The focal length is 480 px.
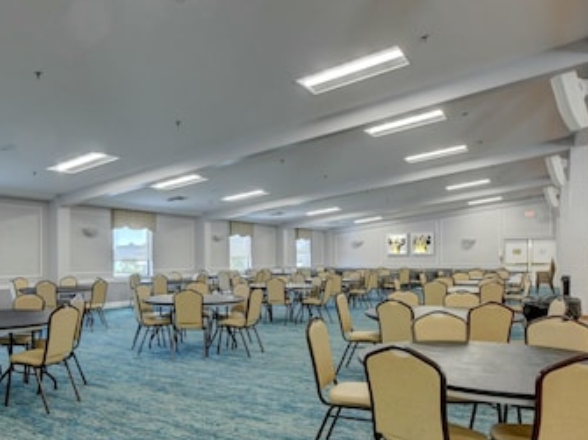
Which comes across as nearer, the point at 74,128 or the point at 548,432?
the point at 548,432

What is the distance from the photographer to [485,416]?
3781 mm

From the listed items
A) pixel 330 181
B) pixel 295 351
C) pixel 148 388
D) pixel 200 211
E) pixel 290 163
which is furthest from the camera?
pixel 200 211

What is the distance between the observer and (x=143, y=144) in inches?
248

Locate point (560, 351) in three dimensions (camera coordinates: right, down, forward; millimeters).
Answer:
(1449, 753, 2963)

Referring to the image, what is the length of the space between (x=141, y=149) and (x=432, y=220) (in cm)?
1423

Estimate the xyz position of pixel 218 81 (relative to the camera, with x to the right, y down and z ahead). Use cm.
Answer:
(-74, -129, 453)

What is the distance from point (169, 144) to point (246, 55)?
2.82 meters

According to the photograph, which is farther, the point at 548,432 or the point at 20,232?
the point at 20,232

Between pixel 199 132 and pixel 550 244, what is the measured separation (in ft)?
48.6

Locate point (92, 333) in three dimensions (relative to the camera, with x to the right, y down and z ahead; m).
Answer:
(-3.25, 1.83, 7.08)

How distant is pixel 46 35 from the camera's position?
3.22 m

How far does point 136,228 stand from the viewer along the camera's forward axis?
38.5ft

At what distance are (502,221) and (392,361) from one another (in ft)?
56.4

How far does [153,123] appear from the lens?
217 inches

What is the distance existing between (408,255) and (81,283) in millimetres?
12855

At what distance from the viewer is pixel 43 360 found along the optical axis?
3300mm

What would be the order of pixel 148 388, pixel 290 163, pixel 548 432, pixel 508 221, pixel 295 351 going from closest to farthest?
pixel 548 432 < pixel 148 388 < pixel 295 351 < pixel 290 163 < pixel 508 221

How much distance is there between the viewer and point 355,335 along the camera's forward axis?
496cm

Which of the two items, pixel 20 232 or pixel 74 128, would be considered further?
pixel 20 232

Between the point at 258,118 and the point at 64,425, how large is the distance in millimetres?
3976

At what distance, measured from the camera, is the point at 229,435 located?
3050 millimetres

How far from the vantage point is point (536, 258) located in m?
17.5
